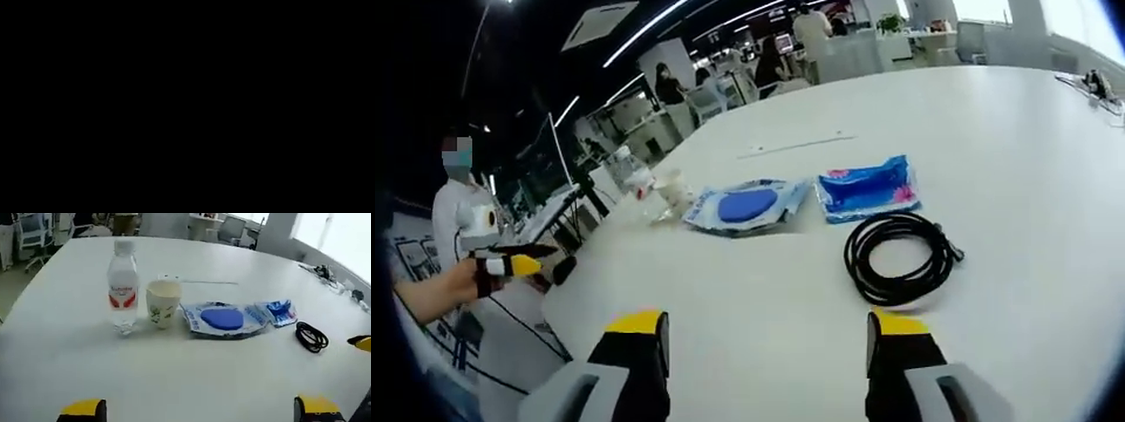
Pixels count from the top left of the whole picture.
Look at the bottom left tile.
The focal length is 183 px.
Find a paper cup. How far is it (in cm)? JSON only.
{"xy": [163, 303], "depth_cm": 33.0}
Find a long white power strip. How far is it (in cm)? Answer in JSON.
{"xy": [194, 280], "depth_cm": 60.1}
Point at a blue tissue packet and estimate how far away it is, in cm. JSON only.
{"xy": [278, 311], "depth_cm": 51.2}
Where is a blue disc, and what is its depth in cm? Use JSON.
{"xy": [221, 318], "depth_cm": 42.5}
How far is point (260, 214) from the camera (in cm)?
312.8
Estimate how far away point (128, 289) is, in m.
0.279
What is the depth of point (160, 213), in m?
1.495
